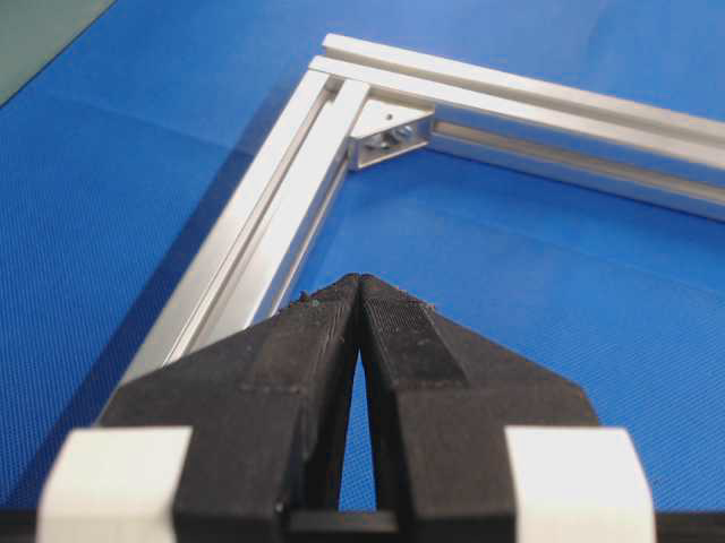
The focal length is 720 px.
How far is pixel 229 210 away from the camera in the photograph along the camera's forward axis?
0.865 feet

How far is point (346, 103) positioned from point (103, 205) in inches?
4.30

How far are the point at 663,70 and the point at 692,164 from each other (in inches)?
4.06

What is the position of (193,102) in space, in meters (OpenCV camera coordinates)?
(-0.074, -0.078, 0.340)

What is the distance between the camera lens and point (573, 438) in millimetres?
69

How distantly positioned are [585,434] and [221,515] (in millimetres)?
35

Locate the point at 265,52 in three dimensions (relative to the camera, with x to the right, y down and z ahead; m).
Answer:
(-0.043, -0.109, 0.367)

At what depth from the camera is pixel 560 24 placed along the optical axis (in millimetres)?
396

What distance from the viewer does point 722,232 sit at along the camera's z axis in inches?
11.86

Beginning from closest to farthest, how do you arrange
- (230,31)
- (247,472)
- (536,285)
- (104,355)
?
(247,472) < (104,355) < (536,285) < (230,31)

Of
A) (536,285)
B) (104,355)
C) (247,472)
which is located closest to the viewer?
(247,472)

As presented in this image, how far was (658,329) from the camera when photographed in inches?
10.56

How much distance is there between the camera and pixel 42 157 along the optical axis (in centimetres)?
31.2

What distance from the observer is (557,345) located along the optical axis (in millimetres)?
262

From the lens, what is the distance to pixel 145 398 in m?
0.075

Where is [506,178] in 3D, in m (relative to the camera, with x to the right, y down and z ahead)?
(0.069, -0.039, 0.317)

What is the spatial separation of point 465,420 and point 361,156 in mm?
246

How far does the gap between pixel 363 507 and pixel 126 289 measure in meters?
0.120

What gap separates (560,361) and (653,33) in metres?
0.231

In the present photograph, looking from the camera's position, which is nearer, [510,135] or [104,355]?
[104,355]

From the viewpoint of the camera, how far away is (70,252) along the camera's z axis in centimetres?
28.0

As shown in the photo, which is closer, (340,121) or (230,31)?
(340,121)

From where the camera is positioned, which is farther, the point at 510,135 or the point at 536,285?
the point at 510,135
